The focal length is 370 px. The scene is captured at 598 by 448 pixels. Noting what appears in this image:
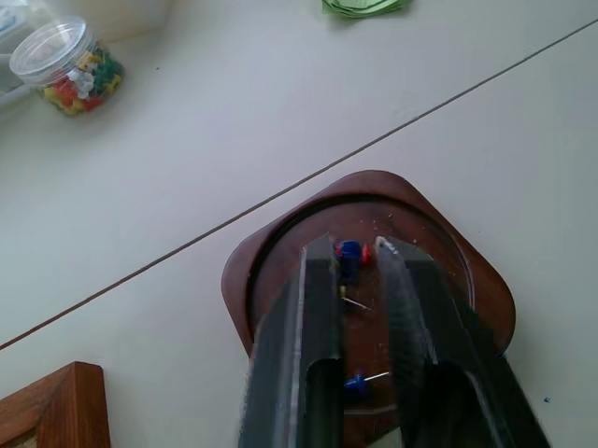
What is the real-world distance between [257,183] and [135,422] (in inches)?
5.56

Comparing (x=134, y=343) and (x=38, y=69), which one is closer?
(x=134, y=343)

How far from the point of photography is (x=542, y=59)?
0.719 feet

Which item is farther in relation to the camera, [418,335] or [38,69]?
[38,69]

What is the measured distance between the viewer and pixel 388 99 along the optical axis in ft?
0.772

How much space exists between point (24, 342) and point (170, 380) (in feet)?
0.332

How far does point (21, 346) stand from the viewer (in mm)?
206

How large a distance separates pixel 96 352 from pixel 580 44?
32.9 centimetres

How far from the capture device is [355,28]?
281 mm

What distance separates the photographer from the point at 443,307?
6.8 cm

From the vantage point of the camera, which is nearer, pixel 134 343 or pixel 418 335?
pixel 418 335

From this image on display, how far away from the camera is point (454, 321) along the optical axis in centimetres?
6.6

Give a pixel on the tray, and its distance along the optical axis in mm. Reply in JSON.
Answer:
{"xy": [272, 271], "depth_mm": 172}

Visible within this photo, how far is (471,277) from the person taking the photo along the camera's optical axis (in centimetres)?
14.7

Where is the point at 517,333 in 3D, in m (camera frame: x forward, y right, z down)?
(0.144, 0.089, 0.044)

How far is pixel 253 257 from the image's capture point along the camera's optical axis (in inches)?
6.86

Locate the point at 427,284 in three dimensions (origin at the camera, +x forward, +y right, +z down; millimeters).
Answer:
(74, 27, 12)

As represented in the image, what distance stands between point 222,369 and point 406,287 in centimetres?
12.5
